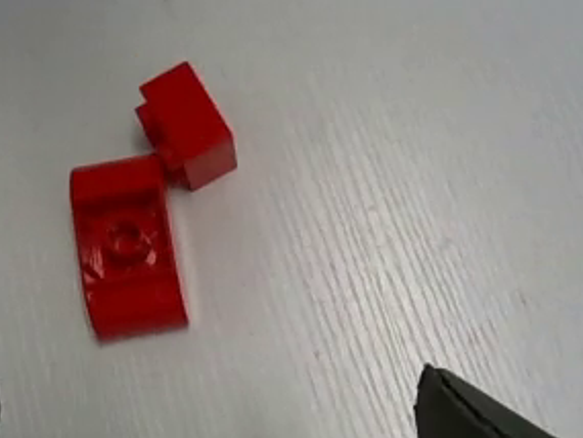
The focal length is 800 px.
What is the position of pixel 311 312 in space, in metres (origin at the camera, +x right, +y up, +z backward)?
(0.007, -0.033, -0.283)

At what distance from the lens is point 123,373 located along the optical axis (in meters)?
0.275

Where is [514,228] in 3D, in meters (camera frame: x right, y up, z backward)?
(0.079, -0.004, -0.293)

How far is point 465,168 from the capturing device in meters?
0.298

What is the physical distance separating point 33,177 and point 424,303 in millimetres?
150

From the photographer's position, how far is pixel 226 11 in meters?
0.315

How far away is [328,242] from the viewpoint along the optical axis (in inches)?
11.41

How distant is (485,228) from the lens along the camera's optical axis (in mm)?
292

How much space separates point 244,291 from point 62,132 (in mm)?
92

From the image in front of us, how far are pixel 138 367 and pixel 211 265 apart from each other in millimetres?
45

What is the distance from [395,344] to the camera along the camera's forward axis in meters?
0.280

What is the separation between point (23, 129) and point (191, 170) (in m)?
0.073

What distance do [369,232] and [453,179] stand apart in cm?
3.7

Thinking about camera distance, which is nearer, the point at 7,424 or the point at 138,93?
the point at 7,424

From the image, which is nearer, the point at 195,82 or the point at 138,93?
the point at 195,82

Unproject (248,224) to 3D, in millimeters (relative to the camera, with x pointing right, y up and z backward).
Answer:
(-16, -2, -291)

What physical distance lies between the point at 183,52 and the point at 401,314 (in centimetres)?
12.8

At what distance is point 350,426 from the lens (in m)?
0.272

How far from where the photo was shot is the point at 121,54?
0.309 metres

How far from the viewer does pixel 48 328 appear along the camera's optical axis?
0.917 ft
